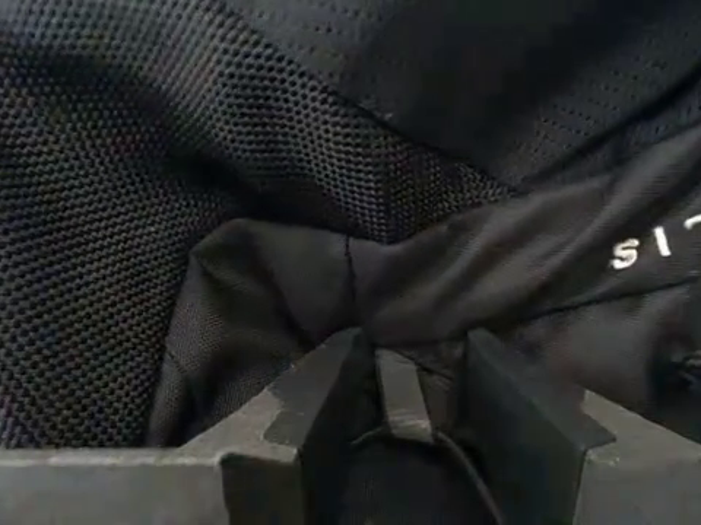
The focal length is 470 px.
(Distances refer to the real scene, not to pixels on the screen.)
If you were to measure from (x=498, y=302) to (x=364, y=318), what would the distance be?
0.033 m

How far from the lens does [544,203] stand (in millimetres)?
115

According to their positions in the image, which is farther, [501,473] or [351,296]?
[351,296]

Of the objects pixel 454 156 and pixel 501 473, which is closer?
pixel 501 473

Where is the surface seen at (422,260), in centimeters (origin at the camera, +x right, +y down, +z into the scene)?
(1.8, -0.1, 11.7)

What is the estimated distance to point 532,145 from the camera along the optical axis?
0.381 ft

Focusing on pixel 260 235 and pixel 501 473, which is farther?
pixel 260 235

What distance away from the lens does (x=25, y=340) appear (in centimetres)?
9.2

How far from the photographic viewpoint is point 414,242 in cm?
11.7

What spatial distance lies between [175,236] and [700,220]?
12.8cm

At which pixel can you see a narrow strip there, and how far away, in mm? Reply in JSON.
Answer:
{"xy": [397, 387], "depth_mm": 106}

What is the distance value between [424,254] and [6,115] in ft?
0.301

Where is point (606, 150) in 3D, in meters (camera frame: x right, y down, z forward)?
(0.064, -0.028, 0.116)

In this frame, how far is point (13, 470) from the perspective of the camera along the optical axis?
3.5 centimetres

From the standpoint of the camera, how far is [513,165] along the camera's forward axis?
0.118m

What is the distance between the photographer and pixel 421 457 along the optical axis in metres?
0.104

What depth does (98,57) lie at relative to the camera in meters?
0.096
